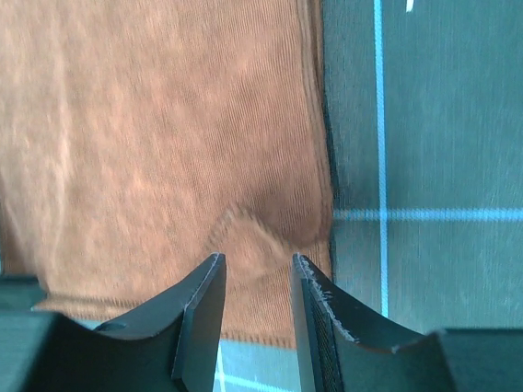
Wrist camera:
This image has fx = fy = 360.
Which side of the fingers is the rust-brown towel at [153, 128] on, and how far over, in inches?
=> 2.6 left
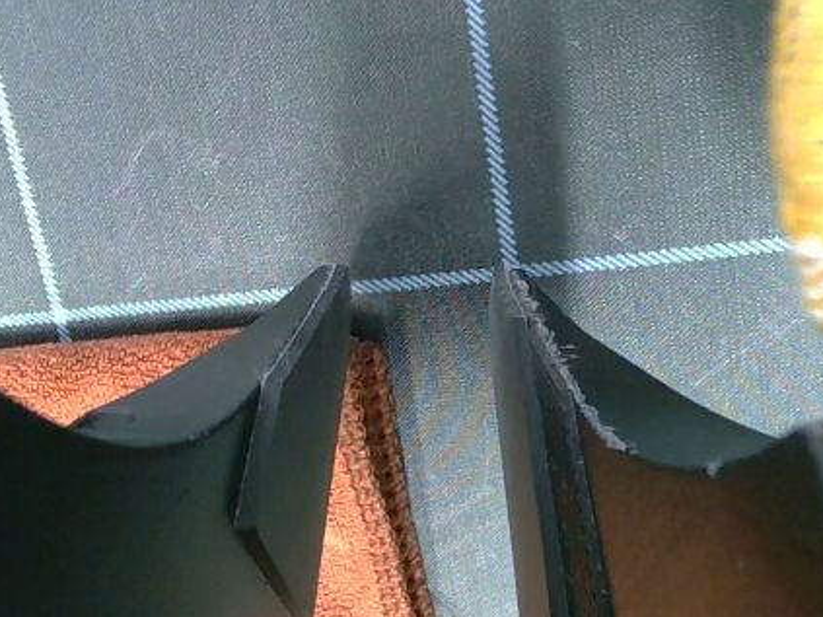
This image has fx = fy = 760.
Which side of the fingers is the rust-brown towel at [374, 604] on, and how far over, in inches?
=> 0.4 left
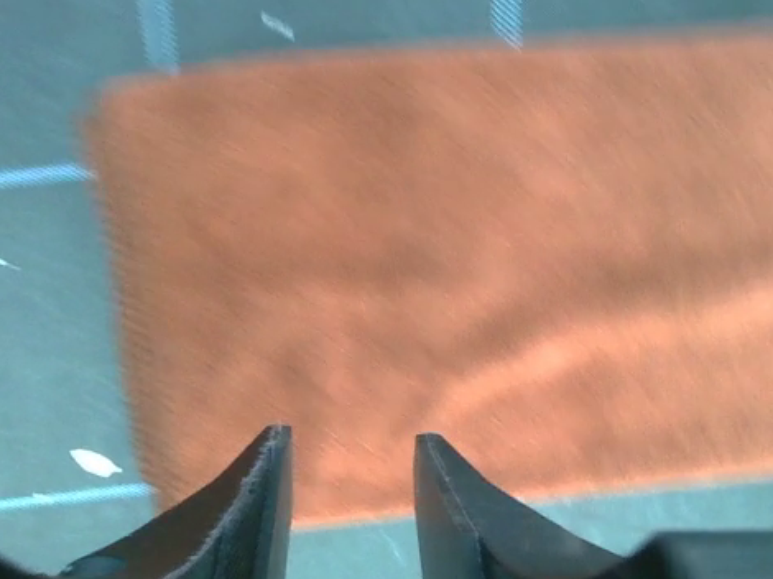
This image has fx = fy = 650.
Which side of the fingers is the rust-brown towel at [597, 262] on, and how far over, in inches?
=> 3.0 right
